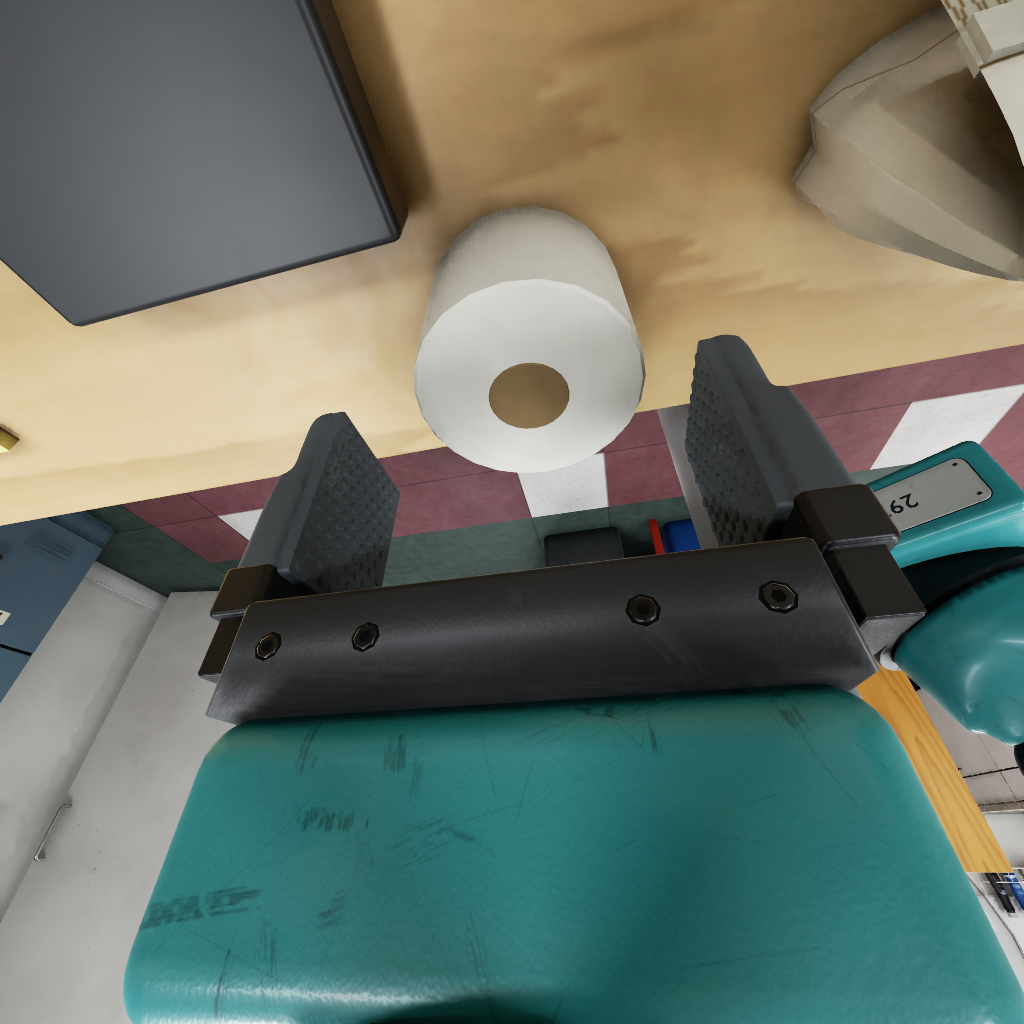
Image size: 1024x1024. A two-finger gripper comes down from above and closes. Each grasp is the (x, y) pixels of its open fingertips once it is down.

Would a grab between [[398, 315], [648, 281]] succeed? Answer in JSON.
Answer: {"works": true}

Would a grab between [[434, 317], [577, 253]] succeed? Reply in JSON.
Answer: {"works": false, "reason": "too_narrow"}

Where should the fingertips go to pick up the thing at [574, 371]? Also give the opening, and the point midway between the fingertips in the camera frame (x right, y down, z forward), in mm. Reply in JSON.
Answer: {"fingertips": [[398, 349], [658, 331]], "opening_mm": 90, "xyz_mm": [5, -59, 150]}

